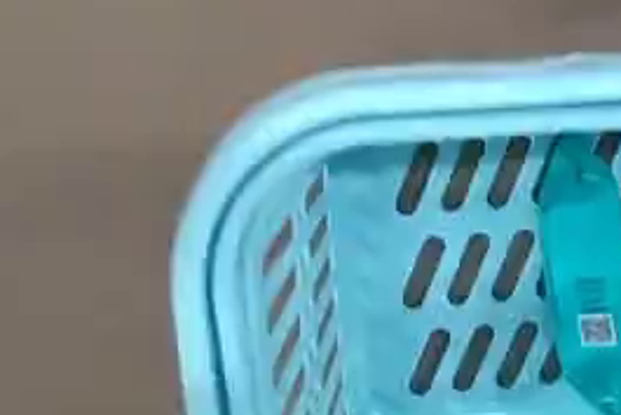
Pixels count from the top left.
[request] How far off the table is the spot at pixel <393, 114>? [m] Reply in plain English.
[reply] Its height is 0.177 m.
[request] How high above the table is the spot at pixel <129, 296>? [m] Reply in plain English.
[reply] It's 0.000 m up.
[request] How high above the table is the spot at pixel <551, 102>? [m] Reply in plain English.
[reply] Its height is 0.178 m.
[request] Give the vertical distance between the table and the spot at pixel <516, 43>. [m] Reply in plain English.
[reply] Its height is 0.000 m.
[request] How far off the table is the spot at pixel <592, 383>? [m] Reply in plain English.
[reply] Its height is 0.051 m.
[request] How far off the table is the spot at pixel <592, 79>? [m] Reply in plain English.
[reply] Its height is 0.177 m.
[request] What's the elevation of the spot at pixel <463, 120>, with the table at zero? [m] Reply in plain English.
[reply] Its height is 0.175 m.
